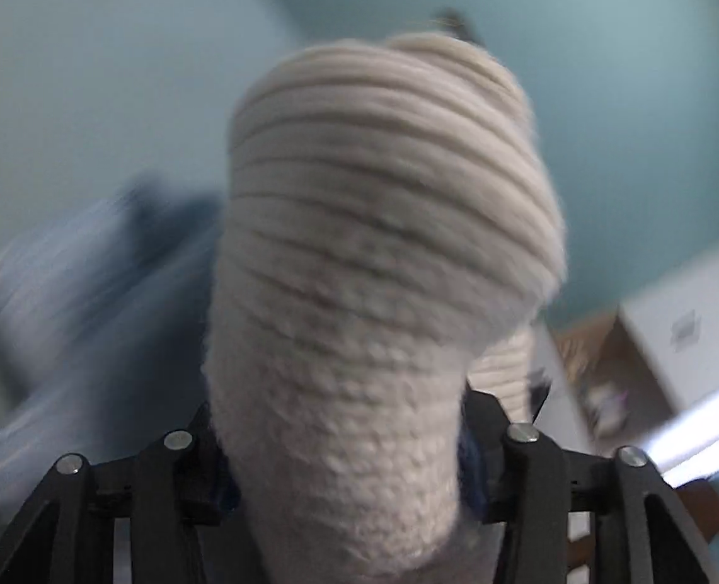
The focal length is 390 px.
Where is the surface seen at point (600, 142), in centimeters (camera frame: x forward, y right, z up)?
(165.6, 128.9, 76.7)

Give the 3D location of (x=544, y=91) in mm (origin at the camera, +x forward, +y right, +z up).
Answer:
(1572, 923, 971)

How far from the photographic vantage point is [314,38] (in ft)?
5.273

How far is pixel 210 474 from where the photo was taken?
0.255ft

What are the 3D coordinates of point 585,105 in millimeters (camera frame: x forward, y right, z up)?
(1563, 1159, 921)

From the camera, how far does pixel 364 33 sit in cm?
157.1

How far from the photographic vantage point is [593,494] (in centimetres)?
7.4

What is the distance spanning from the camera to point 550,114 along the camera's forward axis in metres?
1.632

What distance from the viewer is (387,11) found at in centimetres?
148.6

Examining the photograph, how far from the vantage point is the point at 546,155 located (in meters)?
1.765

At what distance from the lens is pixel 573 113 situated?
160.2cm

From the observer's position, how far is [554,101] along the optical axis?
62.59 inches
